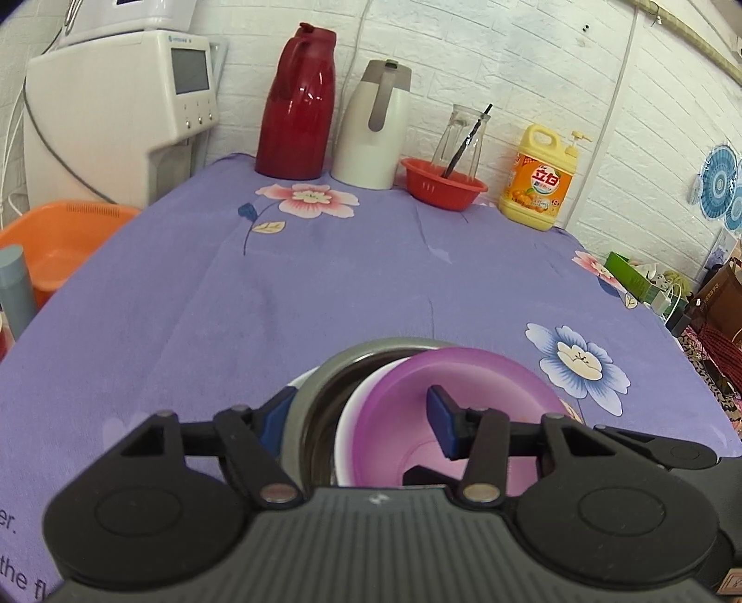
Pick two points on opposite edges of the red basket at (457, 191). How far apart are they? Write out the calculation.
True size ≈ 14.2 cm
Edge pixels: (406, 174), (475, 199)
Size in pixels = √((475 - 406)² + (199 - 174)²) = 73 px
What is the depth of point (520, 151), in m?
0.681
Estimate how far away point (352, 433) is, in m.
0.123
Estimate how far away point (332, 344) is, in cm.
26.4
